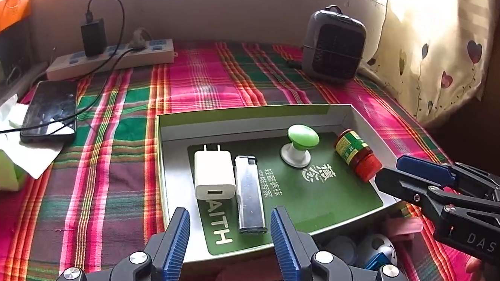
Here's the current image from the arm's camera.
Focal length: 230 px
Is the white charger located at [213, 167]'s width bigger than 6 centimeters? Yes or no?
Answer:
No.
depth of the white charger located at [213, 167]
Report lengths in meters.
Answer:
Approximately 0.194 meters.
